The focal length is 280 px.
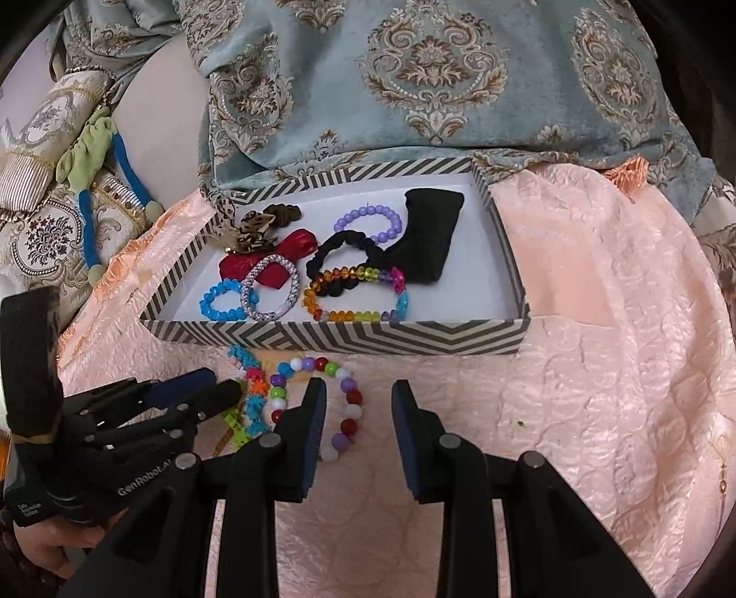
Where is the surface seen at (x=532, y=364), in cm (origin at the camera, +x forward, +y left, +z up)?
(14.5, -10.7, -3.0)

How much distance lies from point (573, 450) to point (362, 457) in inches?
4.64

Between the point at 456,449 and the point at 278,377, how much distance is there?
0.444 ft

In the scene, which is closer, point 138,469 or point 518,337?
point 138,469

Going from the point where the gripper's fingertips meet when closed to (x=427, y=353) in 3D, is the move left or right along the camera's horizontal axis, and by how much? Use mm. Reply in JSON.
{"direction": "right", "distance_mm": 42}

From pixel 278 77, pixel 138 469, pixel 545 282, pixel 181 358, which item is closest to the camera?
pixel 138 469

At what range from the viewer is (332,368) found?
17.6 cm

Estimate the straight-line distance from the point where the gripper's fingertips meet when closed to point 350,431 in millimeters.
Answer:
33

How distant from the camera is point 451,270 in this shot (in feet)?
0.692

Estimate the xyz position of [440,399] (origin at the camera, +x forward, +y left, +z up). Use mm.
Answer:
(149, -48, -48)

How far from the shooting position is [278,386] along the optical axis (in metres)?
0.178

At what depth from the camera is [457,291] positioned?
19.7cm

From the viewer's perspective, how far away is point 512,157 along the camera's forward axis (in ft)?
0.883

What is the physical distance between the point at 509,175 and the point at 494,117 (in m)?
0.095

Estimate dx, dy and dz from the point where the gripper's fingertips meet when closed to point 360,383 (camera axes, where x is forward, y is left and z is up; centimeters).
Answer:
(4.0, -0.2, -0.6)

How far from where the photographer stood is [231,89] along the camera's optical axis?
1.128 ft

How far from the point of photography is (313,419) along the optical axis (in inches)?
3.74

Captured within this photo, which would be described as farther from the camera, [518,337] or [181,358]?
[181,358]

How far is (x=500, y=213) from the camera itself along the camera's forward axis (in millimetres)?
245

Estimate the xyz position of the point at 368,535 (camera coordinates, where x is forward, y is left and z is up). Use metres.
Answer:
(0.106, -0.006, -0.107)

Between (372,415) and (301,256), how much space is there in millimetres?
169

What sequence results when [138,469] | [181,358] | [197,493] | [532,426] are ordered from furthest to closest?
[181,358], [532,426], [138,469], [197,493]

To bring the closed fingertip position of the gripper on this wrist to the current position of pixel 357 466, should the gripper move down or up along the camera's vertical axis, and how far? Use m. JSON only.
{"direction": "down", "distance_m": 0.044}

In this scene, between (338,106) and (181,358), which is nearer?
(181,358)

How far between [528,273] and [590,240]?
9.8 centimetres

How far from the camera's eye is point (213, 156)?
1.467 feet

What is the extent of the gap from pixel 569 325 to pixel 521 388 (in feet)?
0.203
